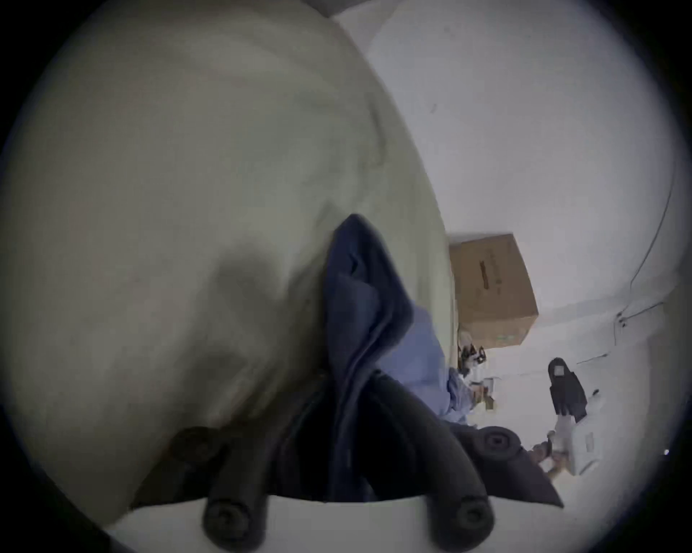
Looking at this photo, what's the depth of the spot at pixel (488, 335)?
Depth: 38.8 inches.
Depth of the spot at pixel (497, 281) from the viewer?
It's 39.1 inches away.
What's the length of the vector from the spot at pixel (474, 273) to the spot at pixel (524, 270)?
approx 12.8 inches
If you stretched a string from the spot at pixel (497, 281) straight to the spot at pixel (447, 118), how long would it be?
approx 36.1 inches
